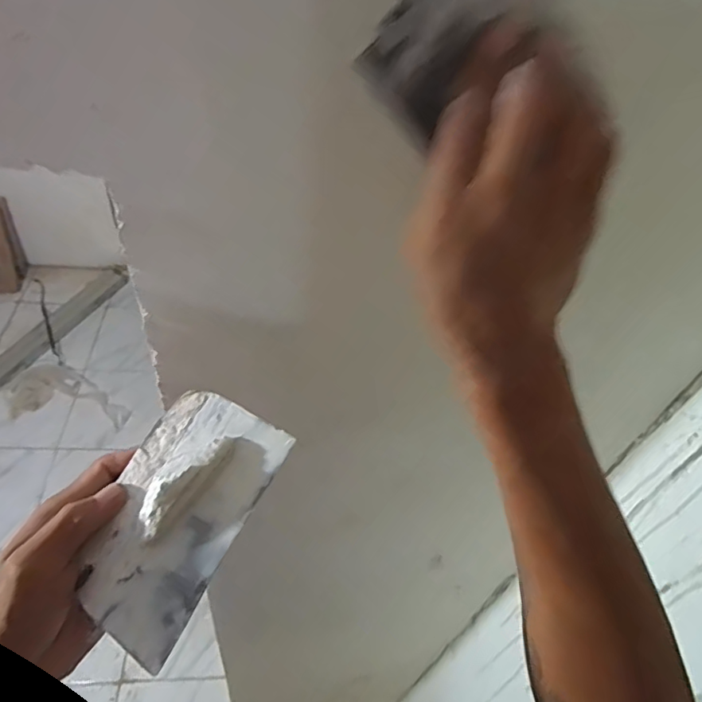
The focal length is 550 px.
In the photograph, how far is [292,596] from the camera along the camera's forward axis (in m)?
0.80

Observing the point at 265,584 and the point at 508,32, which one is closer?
the point at 508,32

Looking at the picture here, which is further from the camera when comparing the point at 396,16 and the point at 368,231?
the point at 368,231

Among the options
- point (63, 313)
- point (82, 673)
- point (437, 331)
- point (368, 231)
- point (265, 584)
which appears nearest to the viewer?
point (437, 331)

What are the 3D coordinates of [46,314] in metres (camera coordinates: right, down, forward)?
(-1.304, -0.155, 2.336)

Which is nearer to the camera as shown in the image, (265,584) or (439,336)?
(439,336)

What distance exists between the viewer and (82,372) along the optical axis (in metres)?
2.30

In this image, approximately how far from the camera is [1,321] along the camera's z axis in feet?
7.56

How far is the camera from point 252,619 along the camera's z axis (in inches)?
31.95

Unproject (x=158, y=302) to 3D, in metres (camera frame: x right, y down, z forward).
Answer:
(-0.126, -0.032, 0.357)

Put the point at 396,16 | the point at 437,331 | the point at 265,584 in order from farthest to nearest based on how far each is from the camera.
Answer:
1. the point at 265,584
2. the point at 437,331
3. the point at 396,16

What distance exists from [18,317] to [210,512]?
2.39 meters

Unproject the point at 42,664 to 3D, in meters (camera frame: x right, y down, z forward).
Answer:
(-0.177, 0.180, 0.313)

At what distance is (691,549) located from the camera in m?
0.47

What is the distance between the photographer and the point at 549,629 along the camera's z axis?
0.911 ft

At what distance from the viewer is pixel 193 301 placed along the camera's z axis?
0.36 metres

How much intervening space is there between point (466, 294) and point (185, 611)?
0.748 feet

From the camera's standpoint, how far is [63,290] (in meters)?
2.44

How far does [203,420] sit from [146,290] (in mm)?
92

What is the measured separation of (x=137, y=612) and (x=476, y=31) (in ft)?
1.13

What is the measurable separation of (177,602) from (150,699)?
1.56 meters

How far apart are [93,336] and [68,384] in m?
0.24

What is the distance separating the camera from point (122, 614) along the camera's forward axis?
0.31m
